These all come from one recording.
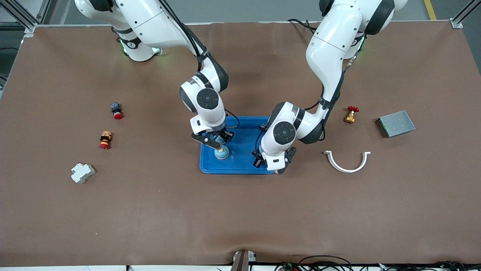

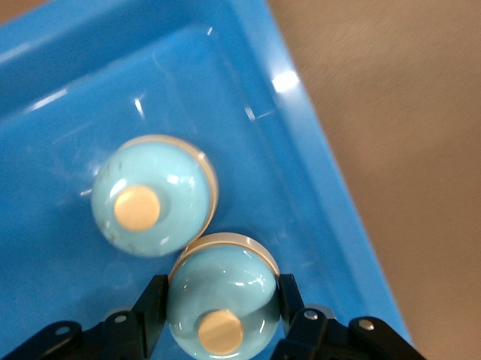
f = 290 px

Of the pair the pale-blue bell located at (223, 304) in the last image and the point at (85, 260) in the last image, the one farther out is the point at (85, 260) in the last image.
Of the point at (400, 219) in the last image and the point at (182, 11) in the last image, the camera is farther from the point at (400, 219) in the last image.
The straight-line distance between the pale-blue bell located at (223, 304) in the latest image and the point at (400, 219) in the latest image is 11.7 cm.
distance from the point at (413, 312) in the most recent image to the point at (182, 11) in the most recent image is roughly 21.9 cm
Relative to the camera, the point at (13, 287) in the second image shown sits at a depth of 17.4 cm.
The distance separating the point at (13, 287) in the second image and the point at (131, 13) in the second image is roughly 17.1 cm.
